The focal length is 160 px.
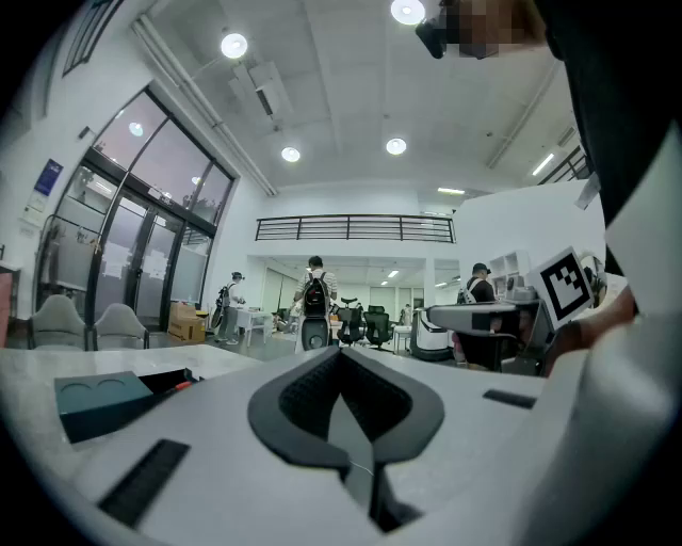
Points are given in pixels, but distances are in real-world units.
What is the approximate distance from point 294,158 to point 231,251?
3.182 metres

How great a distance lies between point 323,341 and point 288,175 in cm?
540.9

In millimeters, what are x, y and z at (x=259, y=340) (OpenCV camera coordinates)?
(-2068, 1846, 3723)

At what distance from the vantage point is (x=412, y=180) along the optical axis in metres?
4.843

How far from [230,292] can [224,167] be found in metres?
3.548

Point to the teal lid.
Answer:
(101,398)

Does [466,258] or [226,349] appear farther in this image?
[466,258]

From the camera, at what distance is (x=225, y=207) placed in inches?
151.81

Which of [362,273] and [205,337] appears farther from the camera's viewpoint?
[362,273]

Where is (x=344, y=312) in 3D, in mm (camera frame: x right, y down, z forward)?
(113, 918, 3323)

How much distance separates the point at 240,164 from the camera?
381.2 centimetres

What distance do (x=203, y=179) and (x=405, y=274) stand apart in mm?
6969

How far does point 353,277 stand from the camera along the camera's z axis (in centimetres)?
647.5

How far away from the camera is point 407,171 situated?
4588 millimetres

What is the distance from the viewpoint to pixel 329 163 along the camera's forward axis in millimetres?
4610

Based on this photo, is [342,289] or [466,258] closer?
[466,258]

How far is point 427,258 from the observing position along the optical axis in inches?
157.79

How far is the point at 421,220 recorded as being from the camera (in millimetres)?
4326
